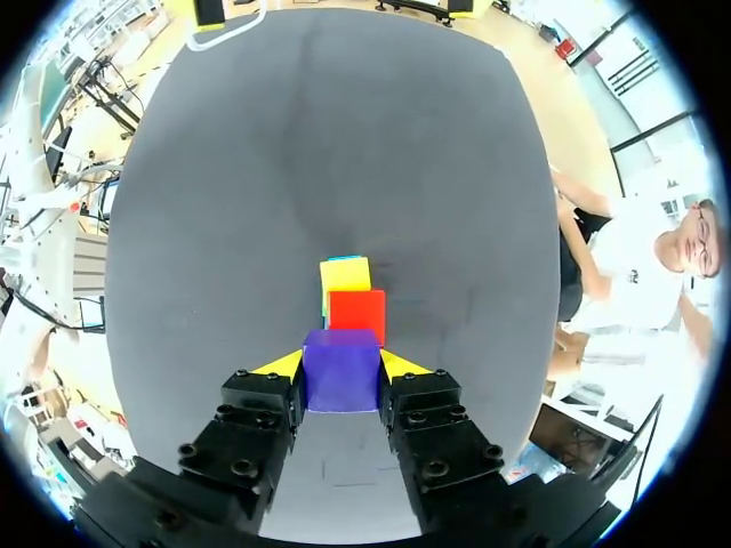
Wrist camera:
3D distance between the point at <331, 203> and the point at <305, 344> (m):
0.178
depth offset the point at <385, 79> relative to the point at <305, 344> (m):
0.163
camera-to-point at <159, 151> distance (m):
0.229
the point at <532, 201> range from camera (m):
0.256
distance from camera to the point at <331, 203> (m):
0.240
the point at <234, 359> camera depth (m):
0.226
